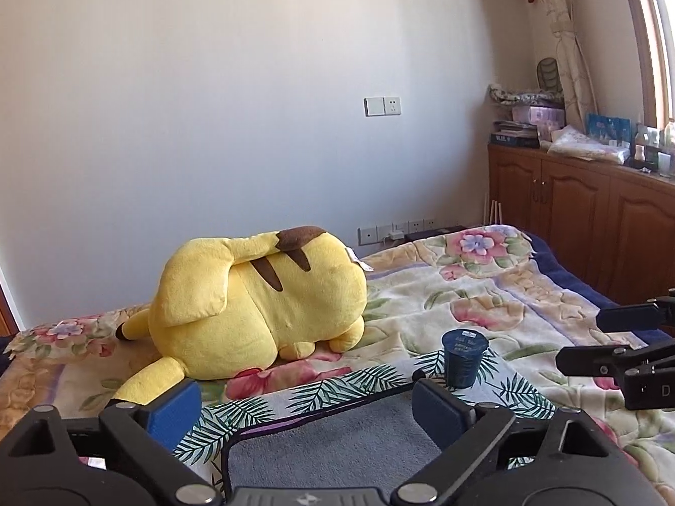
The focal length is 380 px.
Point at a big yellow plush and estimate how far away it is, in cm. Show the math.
Position in the image: (261, 306)
Opposite edges: (218, 238), (251, 368)
Apparent span = √((251 - 218)² + (368 - 238)²) = 134 px
True span ≈ 22.1 cm
Depth = focal length × true span / apparent span = 380 × 22.1 / 134 = 62.7 cm
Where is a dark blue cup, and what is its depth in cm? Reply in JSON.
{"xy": [463, 357], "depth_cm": 47.3}
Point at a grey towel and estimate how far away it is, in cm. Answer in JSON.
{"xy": [331, 445], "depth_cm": 43.1}
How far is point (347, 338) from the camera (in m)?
0.667
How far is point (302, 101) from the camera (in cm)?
141.0
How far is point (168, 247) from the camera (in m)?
1.545
